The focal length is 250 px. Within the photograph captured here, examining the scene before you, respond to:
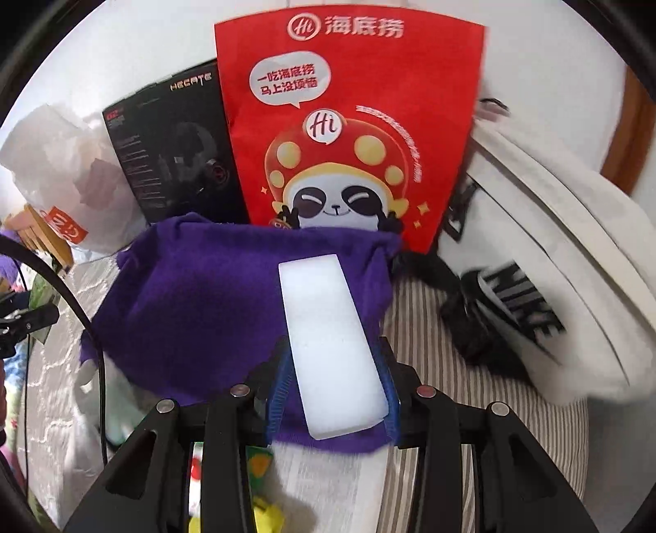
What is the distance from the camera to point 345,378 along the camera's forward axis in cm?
8.1

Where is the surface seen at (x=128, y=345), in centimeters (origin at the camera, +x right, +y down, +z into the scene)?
(-24.6, 8.0, 22.0)

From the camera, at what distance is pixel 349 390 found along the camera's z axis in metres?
0.079

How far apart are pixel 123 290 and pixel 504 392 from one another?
1.549 ft

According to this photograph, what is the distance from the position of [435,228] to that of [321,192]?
0.127 m

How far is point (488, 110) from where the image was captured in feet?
0.516

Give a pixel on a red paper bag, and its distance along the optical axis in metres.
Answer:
(349,123), 0.190 metres

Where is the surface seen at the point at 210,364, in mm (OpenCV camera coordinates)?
(-122, 85, 219)

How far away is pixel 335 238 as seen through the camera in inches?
10.60

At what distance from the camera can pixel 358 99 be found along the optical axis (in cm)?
17.1

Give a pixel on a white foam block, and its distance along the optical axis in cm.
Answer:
(328, 345), 8.7 cm

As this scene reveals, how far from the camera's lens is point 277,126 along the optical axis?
20.4 centimetres

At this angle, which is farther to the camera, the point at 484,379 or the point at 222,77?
the point at 484,379

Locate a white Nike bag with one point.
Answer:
(554, 279)

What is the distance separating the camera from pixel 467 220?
0.218 m

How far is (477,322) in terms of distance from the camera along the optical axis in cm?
20.8

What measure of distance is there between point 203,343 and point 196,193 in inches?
7.52

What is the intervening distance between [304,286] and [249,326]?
167 mm

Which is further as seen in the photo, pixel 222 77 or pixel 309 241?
pixel 309 241

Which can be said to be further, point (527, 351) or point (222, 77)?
point (527, 351)
